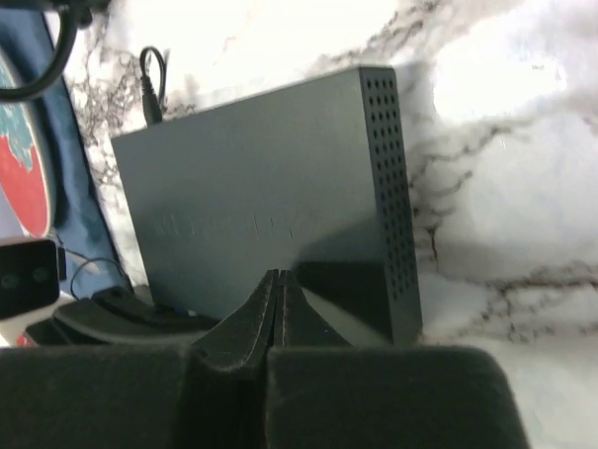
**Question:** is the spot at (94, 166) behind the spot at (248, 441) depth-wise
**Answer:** Yes.

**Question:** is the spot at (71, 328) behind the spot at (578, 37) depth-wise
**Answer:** Yes.

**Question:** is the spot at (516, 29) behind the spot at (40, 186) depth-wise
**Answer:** No.

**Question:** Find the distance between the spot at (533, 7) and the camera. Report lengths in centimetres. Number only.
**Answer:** 10

